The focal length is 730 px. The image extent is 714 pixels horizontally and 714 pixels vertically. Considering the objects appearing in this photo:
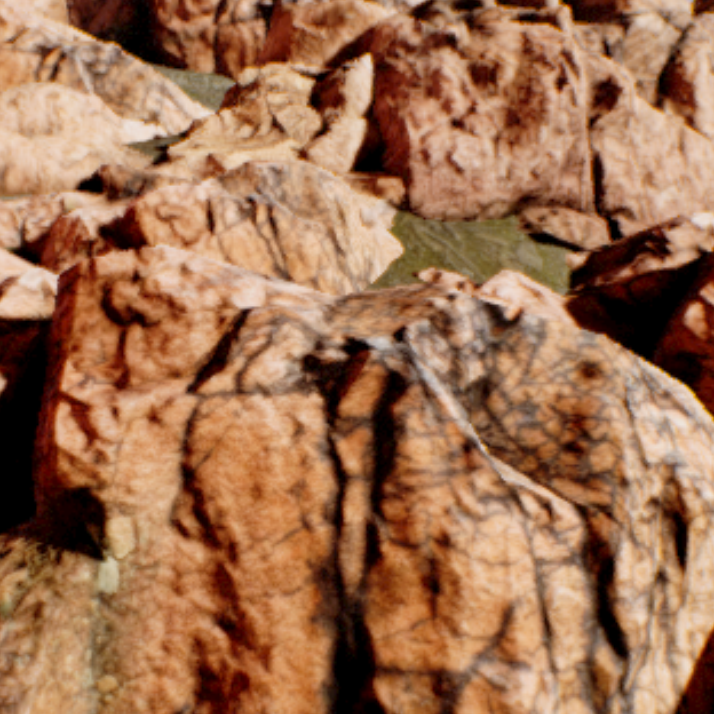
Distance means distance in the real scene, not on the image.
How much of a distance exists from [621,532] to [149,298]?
7737 mm

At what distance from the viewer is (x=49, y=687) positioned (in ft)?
27.3

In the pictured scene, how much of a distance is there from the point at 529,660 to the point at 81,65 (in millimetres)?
38412

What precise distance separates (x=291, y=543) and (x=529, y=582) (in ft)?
10.1

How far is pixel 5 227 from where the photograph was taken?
18.0 m

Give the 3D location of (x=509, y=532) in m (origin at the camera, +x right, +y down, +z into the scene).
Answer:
(1.89, 2.28, 9.74)

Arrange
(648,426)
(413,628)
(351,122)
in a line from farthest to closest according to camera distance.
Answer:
(351,122) > (648,426) > (413,628)

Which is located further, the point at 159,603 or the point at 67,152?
the point at 67,152

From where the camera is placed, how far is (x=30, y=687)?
26.5ft

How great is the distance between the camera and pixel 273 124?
2392 centimetres

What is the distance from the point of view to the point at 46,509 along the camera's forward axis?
10.0 m

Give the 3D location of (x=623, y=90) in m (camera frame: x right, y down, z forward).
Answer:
(8.00, -8.18, 25.10)

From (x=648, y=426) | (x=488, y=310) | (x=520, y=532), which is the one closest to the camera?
(x=520, y=532)

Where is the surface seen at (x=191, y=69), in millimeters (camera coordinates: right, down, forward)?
(-17806, -29955, 77274)

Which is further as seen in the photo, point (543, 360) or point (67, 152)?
point (67, 152)

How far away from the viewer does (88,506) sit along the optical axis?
31.3 feet

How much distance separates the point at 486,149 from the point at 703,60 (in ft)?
32.3

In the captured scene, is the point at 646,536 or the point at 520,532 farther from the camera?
the point at 646,536

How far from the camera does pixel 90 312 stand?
38.6 ft

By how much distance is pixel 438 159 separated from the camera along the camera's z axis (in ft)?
73.7

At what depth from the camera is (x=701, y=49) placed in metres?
27.9

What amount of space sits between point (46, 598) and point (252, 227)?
10.7 meters

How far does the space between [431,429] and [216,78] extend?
245 feet
